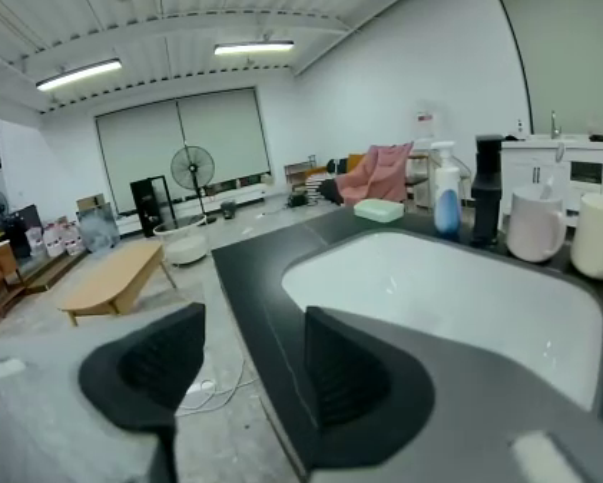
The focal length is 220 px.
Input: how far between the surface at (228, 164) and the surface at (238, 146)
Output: 44.4 cm
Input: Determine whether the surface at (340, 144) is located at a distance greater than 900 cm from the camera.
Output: no
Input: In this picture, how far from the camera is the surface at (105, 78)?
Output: 192.7 cm
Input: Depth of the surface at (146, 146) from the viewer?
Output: 324.3 cm
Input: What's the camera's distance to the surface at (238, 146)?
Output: 420.0 cm
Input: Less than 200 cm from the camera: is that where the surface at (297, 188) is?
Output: no
